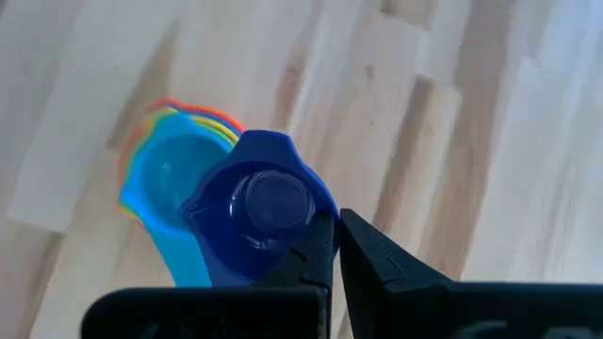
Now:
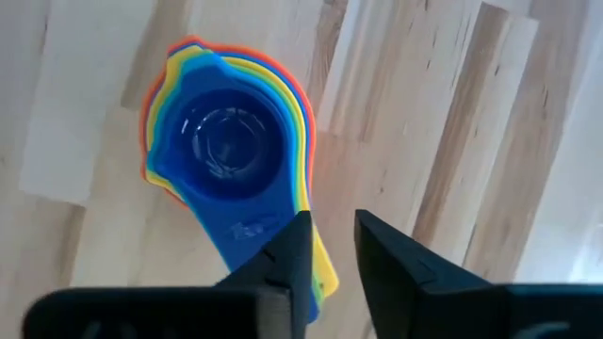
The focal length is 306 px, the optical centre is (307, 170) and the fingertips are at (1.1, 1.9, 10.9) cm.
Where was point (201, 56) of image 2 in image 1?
[172, 116]
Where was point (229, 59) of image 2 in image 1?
[194, 117]
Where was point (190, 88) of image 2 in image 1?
[161, 136]
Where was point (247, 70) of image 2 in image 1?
[205, 125]
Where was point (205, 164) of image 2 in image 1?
[167, 197]
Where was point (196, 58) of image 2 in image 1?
[168, 118]
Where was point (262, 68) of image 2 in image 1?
[218, 123]
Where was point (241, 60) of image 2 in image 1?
[204, 118]
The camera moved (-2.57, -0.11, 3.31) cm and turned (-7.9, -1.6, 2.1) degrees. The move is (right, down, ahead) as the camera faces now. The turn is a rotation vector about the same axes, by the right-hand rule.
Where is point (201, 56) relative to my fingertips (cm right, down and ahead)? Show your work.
In image 1: (172, 116)
Lens distortion: small
With the camera's turn undone = (172, 116) rotated by (7.9, 1.6, -2.1) degrees = (175, 77)
Disparity in x = 175 − 201 = -26 px
Pixels from centre = 175 − 307 = -132 px
Depth = (focal length × move right − pixels from centre × move ahead) ÷ disparity = (306 × (-2.57) − (-132) × 3.31) ÷ (-26) = (-786.42 − (-436.92)) ÷ (-26) = -349.5 ÷ (-26) = 13.4 cm
Right of the camera = (x − centre x) × depth ÷ focal length = (201 − 307) × 13.4 ÷ 306 = -4.6 cm
Down from the camera = (y − centre y) × depth ÷ focal length = (56 − 170) × 13.4 ÷ 306 = -5.0 cm
Offset = (right, down, depth) − fingertips = (-4.6, -5.0, 13.4) − (1.1, 1.9, 10.9) = (-5.7, -6.9, 2.5) cm
Would the fingertips close on that exact spot? no
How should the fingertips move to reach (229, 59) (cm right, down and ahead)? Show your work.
In image 1: (194, 117)
Lens distortion: small
With the camera's turn undone = (194, 117) rotated by (7.9, 1.6, -2.1) degrees = (197, 77)
Disparity in x = 197 − 229 = -32 px
Pixels from centre = 197 − 307 = -110 px
Depth = (focal length × move right − pixels from centre × move ahead) ÷ disparity = (306 × (-2.57) − (-110) × 3.31) ÷ (-32) = (-786.42 − (-364.1)) ÷ (-32) = -422.32 ÷ (-32) = 13.2 cm
Right of the camera = (x − centre x) × depth ÷ focal length = (229 − 307) × 13.2 ÷ 306 = -3.4 cm
Down from the camera = (y − centre y) × depth ÷ focal length = (59 − 170) × 13.2 ÷ 306 = -4.8 cm
Offset = (right, down, depth) − fingertips = (-3.4, -4.8, 13.2) − (1.1, 1.9, 10.9) = (-4.5, -6.7, 2.3) cm
Would the fingertips close on that exact spot? no
